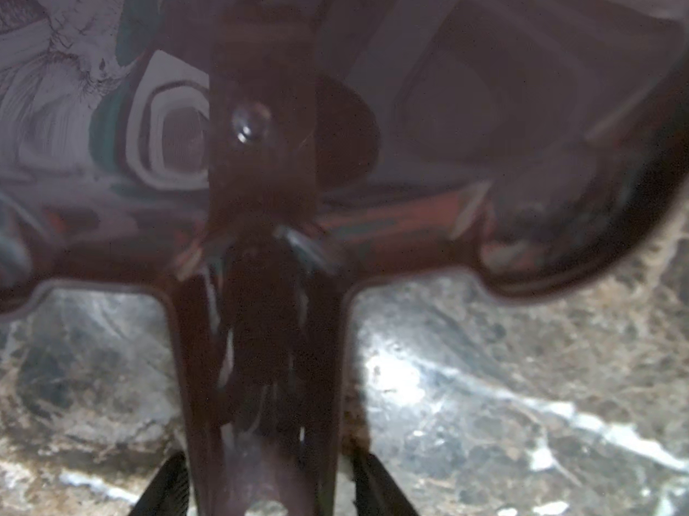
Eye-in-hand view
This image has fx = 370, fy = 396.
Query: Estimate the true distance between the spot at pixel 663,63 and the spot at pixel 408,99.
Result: Approx. 4.3 centimetres
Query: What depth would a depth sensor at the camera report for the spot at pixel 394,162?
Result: Approx. 7.1 centimetres
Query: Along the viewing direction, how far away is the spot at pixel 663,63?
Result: Approx. 7.5 centimetres
